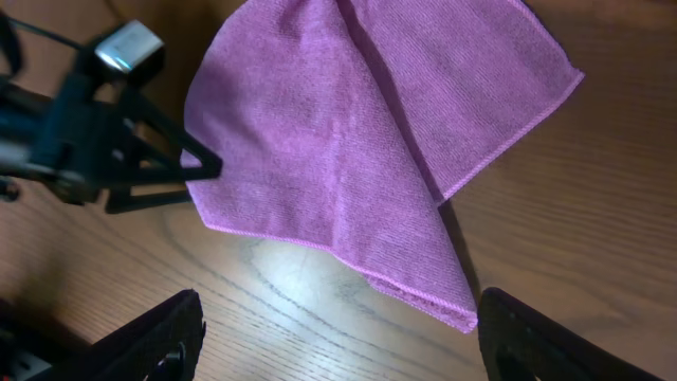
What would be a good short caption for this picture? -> Robot grippers near a rumpled purple cloth
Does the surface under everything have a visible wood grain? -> Yes, it does.
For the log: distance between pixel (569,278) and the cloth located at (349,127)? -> 18.0 cm.
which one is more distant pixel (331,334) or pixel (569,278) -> Pixel (331,334).
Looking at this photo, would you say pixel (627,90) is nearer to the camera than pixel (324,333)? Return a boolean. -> True
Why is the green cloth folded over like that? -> The cloth is purple, not green.
